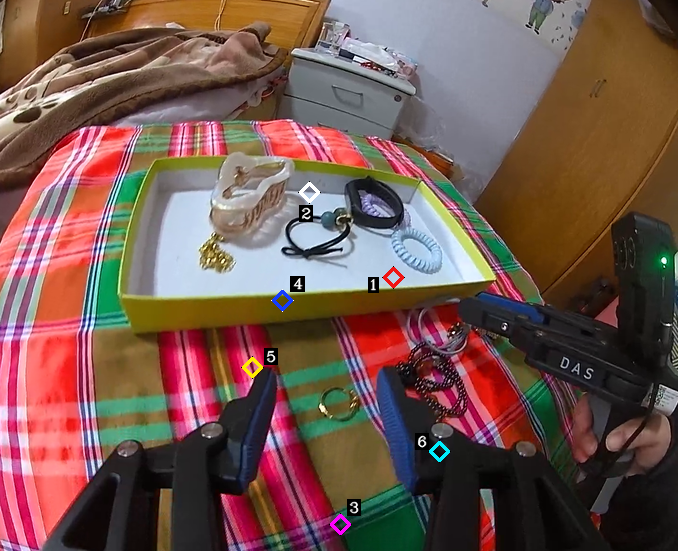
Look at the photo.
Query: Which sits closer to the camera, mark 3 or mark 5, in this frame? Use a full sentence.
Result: Looking at mark 3 and mark 5, the camera sits closer to mark 3.
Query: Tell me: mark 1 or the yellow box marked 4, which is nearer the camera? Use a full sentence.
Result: Between mark 1 and the yellow box marked 4, the lens is nearest to the yellow box marked 4.
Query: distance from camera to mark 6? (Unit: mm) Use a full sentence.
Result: Mark 6 has a depth from the camera of 68 mm.
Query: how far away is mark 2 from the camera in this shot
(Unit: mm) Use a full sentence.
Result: The range from the camera to mark 2 is 280 mm.
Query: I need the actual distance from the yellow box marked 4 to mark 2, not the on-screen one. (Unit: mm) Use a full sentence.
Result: The direct distance between the yellow box marked 4 and mark 2 works out to 160 mm.
